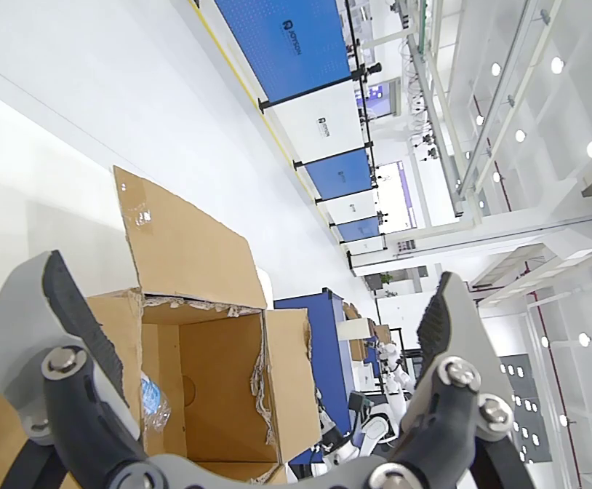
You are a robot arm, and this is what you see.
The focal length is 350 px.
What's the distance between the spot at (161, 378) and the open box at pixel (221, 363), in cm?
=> About 9.7 cm.
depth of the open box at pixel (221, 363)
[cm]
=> About 55.6 cm.
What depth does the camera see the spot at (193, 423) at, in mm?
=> About 540 mm.
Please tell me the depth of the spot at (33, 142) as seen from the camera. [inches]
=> About 14.6 in.
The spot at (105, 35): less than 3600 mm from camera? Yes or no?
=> Yes.
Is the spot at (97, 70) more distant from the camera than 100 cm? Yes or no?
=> Yes.
